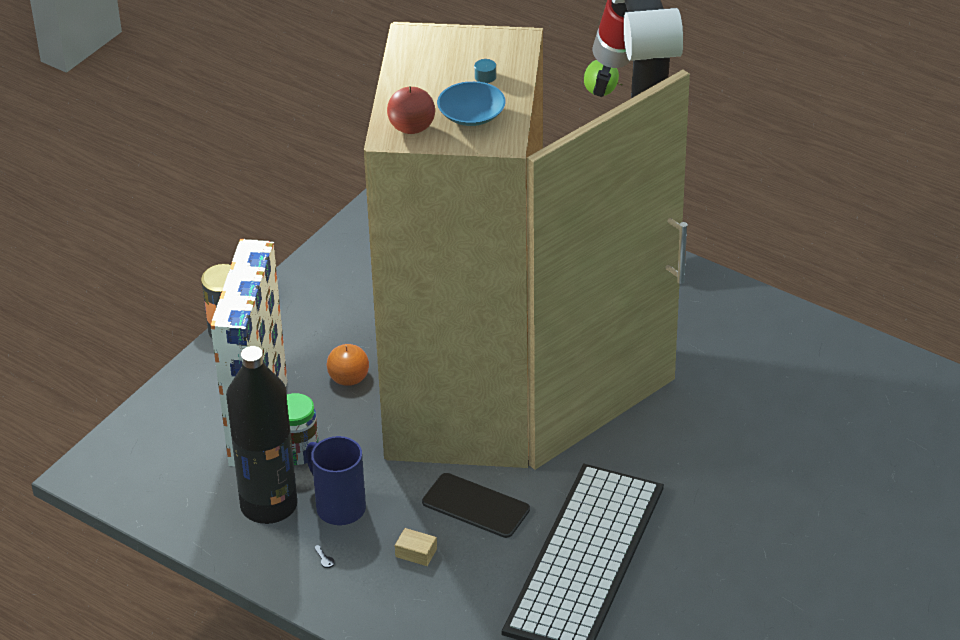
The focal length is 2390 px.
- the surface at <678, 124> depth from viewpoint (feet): 11.4
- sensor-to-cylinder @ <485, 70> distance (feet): 11.2
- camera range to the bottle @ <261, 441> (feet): 11.5
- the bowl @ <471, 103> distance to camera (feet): 11.1
